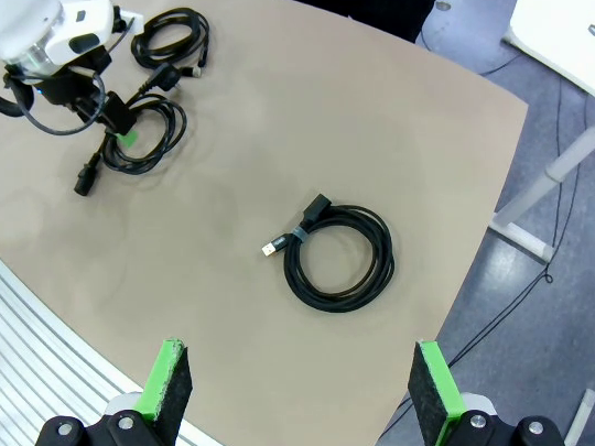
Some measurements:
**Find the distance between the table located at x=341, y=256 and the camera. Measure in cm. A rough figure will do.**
Its depth is about 46 centimeters.

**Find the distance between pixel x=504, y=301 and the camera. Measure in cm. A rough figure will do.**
Its depth is about 127 centimeters.

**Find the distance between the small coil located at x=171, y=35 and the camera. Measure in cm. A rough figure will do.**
Its depth is about 59 centimeters.

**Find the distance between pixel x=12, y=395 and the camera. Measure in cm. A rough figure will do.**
Its depth is about 56 centimeters.

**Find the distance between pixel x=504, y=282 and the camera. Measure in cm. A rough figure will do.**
Its depth is about 129 centimeters.

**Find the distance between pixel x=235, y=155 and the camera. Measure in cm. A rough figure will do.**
Its depth is about 51 centimeters.

